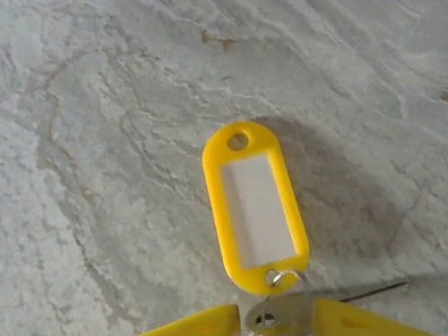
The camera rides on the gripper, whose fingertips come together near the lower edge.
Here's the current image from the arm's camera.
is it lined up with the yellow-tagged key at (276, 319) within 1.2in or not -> yes
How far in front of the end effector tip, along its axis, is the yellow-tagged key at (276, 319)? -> Estimated 1.5cm.
